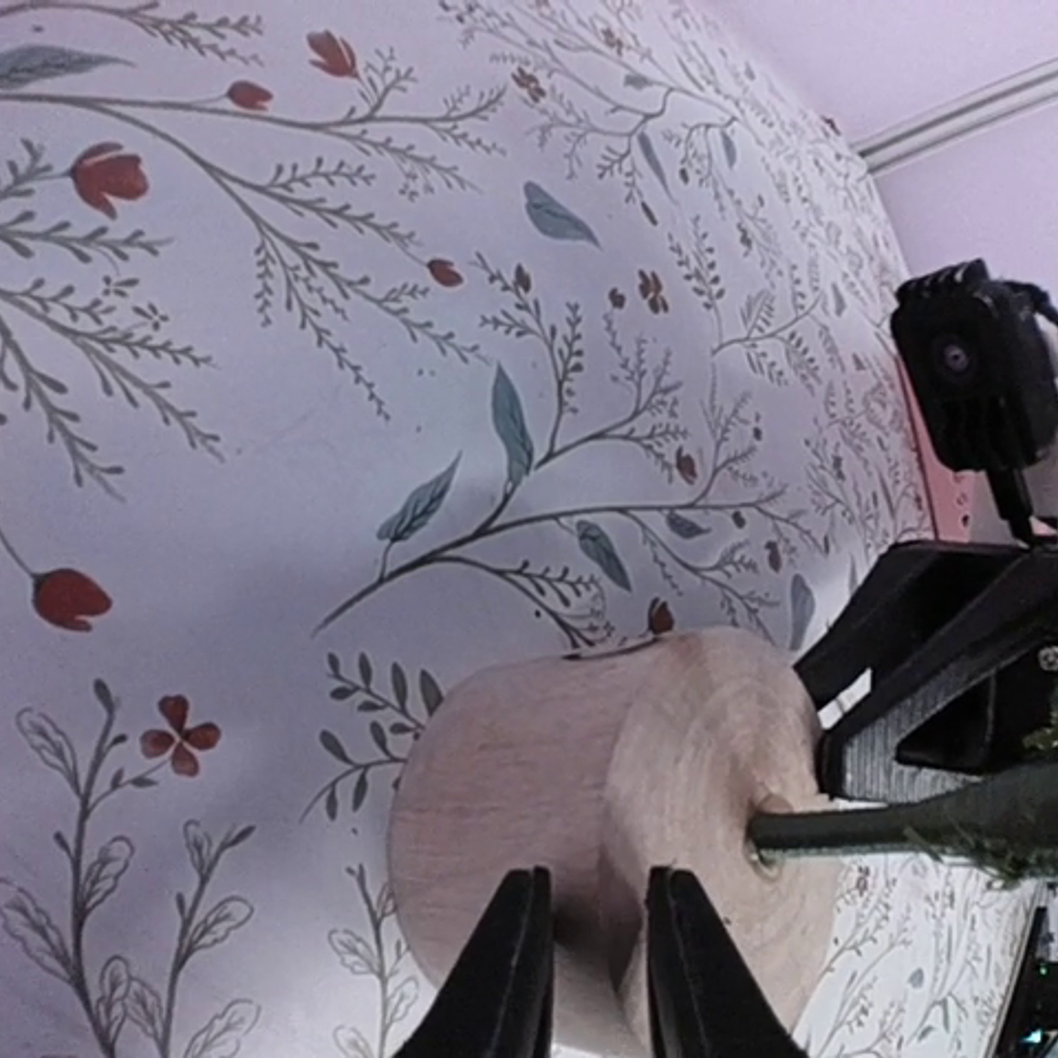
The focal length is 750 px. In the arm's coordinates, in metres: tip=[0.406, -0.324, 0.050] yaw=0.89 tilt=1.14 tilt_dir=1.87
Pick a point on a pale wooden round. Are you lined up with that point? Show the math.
Pale wooden round: pixel (618, 765)
Where the gripper would land if lowered straight down: (477, 886)
Offset right in the picture ≈ 0.001 m
Offset up in the picture ≈ 0.018 m
Picture right, in the arm's axes = (cos(yaw), sin(yaw)) = (cos(0.89), sin(0.89)) = (0.629, 0.777)
Picture up, in the arm's axes = (-sin(yaw), cos(yaw)) = (-0.777, 0.629)
Move = offset right × picture right + offset up × picture up = 0.001 × (0.629, 0.777) + 0.018 × (-0.777, 0.629) = (-0.013, 0.012) m
Target = tip + move = (0.406, -0.324) + (-0.013, 0.012) = (0.393, -0.312) m
Distance to move = √((-0.013)² + 0.012²) = 0.018 m
Lined up (within 0.02 m)? 0.018 < 0.02, so yes
